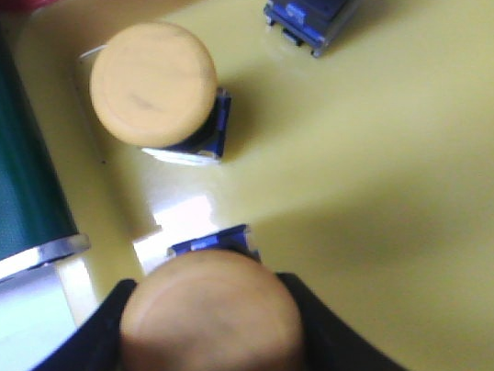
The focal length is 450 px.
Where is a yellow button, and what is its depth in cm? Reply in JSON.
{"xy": [154, 77], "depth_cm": 13.3}
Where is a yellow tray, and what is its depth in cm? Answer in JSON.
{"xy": [360, 167], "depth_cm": 20.0}
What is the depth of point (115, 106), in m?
0.134
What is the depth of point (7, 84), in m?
0.153
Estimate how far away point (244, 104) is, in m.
0.208
